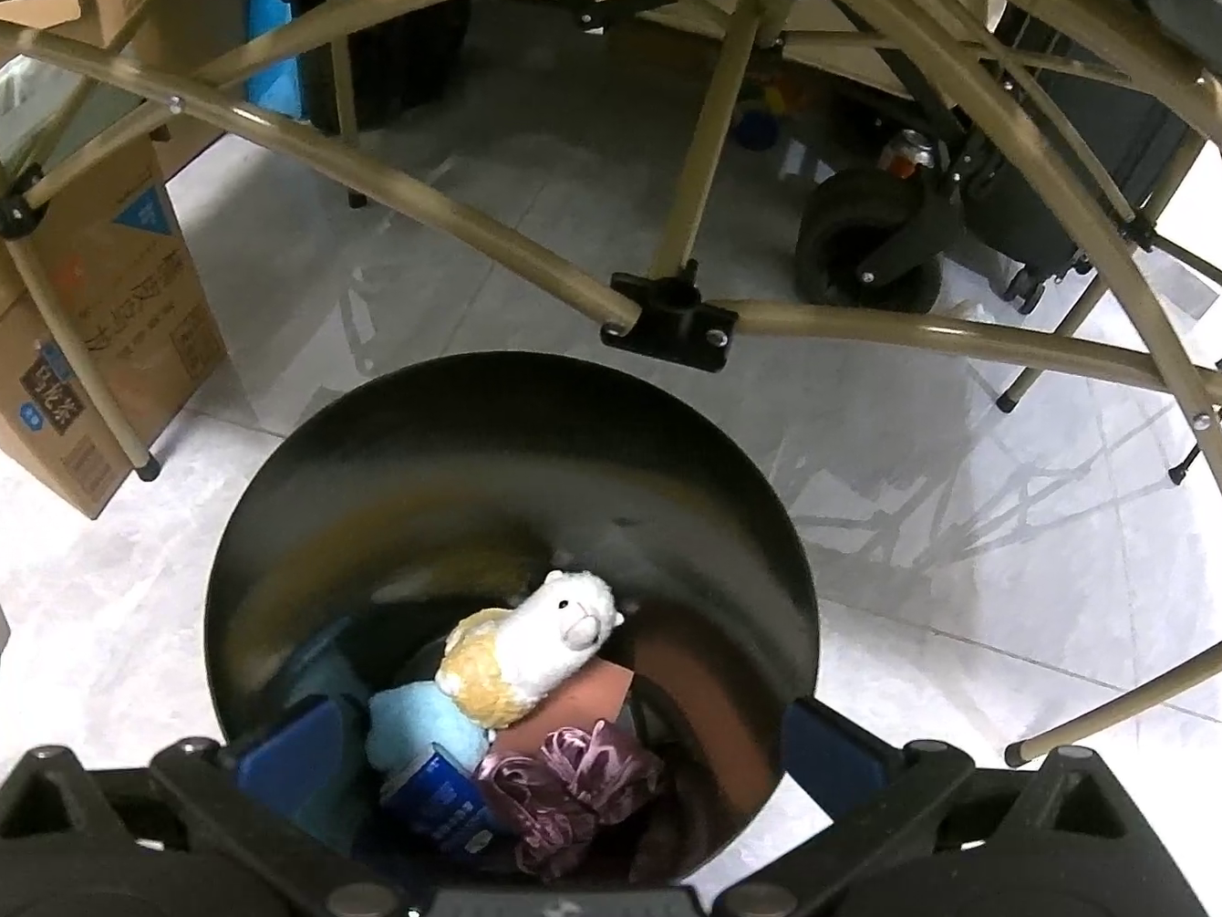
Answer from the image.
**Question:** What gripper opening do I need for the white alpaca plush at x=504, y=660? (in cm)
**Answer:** 6 cm.

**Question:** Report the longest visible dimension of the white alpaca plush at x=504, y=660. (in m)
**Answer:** 0.11 m.

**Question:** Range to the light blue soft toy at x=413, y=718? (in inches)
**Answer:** 16 in.

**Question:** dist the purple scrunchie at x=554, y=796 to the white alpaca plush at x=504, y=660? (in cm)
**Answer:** 9 cm.

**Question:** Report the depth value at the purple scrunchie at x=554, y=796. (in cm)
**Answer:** 38 cm.

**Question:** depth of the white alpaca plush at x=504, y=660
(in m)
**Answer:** 0.39 m.

